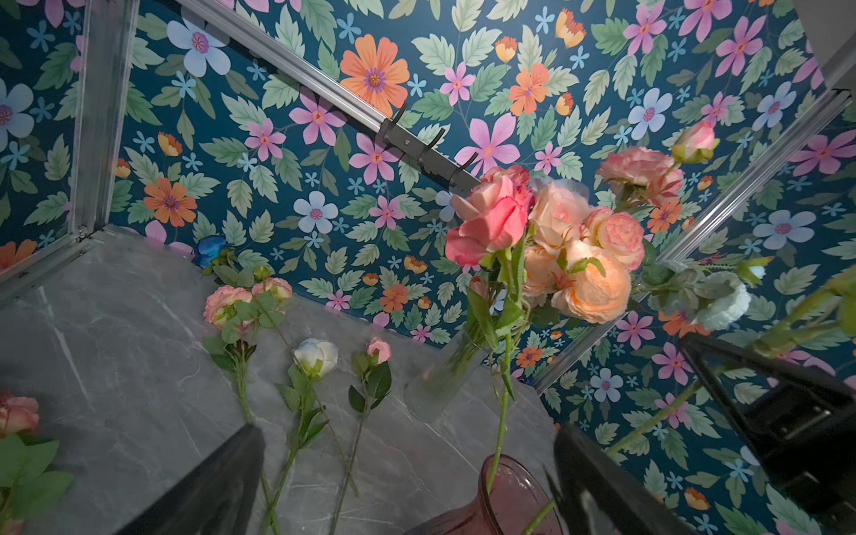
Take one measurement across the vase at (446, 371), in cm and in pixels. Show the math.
Real size ≈ 6.4 cm
Opposite edges: (436, 362), (462, 386)
Size in the image = √((462 - 436)² + (386 - 362)²) = 35 px
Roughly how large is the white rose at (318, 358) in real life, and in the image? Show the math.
Real size ≈ 6.5 cm
Opposite edges: (305, 340), (328, 371)
Size in the image = √((328 - 305)² + (371 - 340)²) = 39 px
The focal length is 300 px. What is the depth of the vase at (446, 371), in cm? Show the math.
Depth = focal length × real size / size in the image = 300 × 6.4 / 35 = 54.9 cm
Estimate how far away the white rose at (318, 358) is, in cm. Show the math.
Depth = focal length × real size / size in the image = 300 × 6.5 / 39 = 50.0 cm
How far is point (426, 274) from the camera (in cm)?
72.5
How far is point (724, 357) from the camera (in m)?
0.217
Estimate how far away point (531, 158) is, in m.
0.624
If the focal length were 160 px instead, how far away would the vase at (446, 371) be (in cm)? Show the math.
Depth = focal length × real size / size in the image = 160 × 6.4 / 35 = 29.3 cm
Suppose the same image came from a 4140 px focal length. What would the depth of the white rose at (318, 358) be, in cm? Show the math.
Depth = focal length × real size / size in the image = 4140 × 6.5 / 39 = 690.0 cm
